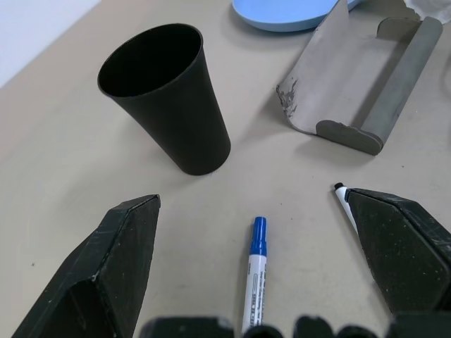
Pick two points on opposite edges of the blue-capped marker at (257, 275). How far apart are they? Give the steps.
Physical span: about 1.2 cm
Opposite edges: (247, 274), (265, 276)
Apparent span = sqrt((265 - 247)^2 + (276 - 274)^2) = 18 px
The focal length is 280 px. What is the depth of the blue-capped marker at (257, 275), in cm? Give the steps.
Depth = focal length * physical span / apparent span = 280 * 1.2 / 18 = 18.7 cm
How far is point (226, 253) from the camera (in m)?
0.224
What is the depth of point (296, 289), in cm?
19.7
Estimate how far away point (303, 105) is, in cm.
27.1
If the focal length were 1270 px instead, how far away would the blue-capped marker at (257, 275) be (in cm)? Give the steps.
Depth = focal length * physical span / apparent span = 1270 * 1.2 / 18 = 84.7 cm
